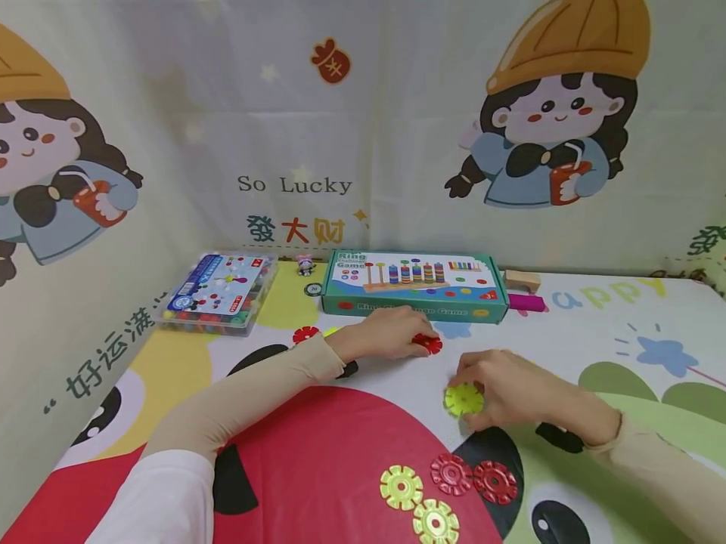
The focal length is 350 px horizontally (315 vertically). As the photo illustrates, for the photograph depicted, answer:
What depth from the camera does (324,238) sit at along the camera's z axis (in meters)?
0.717

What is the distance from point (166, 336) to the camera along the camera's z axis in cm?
57.9

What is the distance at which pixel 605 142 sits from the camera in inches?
22.92

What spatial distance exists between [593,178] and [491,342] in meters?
0.357

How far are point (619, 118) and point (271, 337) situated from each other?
67.0 centimetres

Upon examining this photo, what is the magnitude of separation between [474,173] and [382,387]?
423 mm

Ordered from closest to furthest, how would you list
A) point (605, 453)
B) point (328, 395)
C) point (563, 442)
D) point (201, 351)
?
1. point (605, 453)
2. point (563, 442)
3. point (328, 395)
4. point (201, 351)

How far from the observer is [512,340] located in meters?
0.584

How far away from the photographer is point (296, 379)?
408 mm

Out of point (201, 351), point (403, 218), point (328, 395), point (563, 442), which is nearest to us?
point (563, 442)

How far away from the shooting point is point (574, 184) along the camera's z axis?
62.1cm

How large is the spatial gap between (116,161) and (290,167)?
28.4cm

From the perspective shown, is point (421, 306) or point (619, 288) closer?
point (421, 306)

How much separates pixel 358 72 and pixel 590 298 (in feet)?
1.916

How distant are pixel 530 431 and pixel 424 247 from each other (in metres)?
0.382

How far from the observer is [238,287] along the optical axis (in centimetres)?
62.4

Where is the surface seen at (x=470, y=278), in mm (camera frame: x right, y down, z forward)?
(189, 12, 631)

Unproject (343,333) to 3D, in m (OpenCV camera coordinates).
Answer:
(-0.026, 0.092, 0.463)

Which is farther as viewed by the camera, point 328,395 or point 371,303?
point 371,303

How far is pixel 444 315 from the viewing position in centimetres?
60.3

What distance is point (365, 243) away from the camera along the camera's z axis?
0.720 m

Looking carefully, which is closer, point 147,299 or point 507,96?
point 507,96

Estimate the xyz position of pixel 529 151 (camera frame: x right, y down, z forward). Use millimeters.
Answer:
(271, -220, 588)
